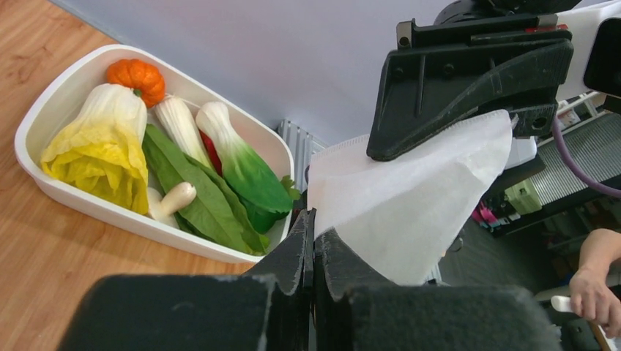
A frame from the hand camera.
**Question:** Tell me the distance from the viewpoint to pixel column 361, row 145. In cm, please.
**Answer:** 17.8 centimetres

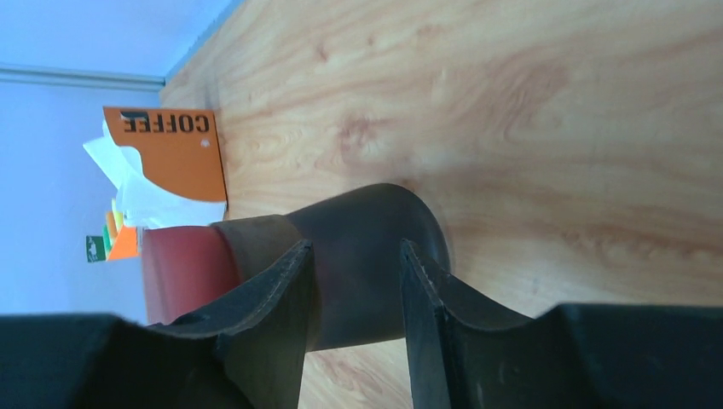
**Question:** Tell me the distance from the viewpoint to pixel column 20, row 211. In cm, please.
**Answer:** 73.3 centimetres

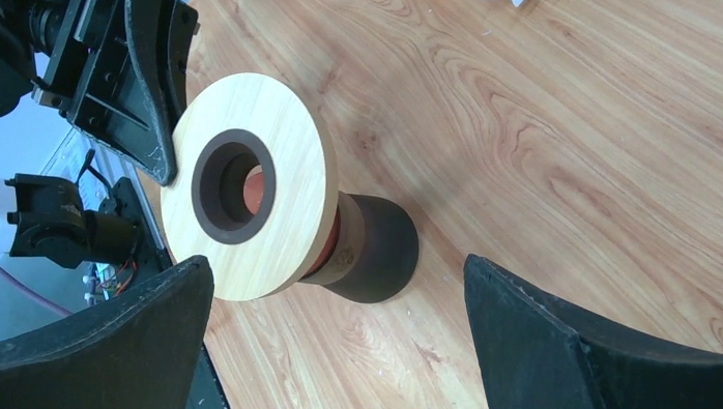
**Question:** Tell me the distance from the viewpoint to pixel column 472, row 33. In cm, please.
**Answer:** 38.5 centimetres

